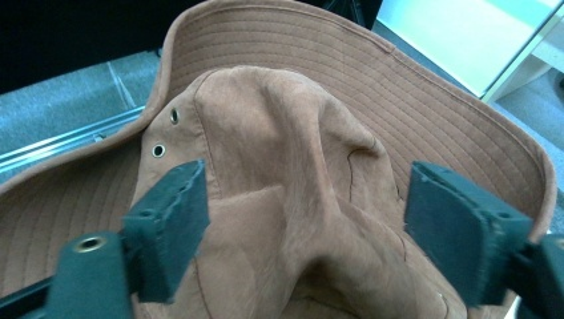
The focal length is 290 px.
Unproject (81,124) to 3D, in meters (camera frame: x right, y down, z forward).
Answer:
(-0.863, -0.157, 1.243)

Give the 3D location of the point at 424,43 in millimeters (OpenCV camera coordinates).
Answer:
(701, -570, 1395)

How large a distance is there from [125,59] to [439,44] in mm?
1565

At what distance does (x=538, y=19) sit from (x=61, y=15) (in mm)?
1779

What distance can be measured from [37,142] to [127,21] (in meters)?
0.621

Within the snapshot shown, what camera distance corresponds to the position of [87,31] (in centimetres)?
115.8

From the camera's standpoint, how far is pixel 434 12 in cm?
129.4

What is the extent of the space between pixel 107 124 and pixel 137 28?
1.447 feet

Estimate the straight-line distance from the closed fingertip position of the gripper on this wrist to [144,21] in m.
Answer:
1.424

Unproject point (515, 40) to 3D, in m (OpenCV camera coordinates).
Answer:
(0.949, -0.485, 1.159)

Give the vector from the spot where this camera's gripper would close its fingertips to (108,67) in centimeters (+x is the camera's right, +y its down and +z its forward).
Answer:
(-88.3, -48.1, 134.1)

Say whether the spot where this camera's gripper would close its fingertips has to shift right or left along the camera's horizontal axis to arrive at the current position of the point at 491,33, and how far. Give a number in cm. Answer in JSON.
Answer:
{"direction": "right", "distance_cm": 87.3}

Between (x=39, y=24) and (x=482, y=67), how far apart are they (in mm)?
1815

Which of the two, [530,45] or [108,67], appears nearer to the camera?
[530,45]

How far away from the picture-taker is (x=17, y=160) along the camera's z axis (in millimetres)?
1122

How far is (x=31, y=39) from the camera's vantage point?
3.558 ft

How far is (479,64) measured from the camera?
50.87 inches

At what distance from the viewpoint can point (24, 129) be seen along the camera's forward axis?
1213 mm

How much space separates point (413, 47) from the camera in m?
1.442

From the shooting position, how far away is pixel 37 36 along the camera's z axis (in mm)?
1090

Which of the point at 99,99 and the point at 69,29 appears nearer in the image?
the point at 69,29

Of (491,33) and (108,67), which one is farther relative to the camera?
(108,67)

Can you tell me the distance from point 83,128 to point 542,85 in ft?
7.601

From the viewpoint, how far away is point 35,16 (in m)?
1.028
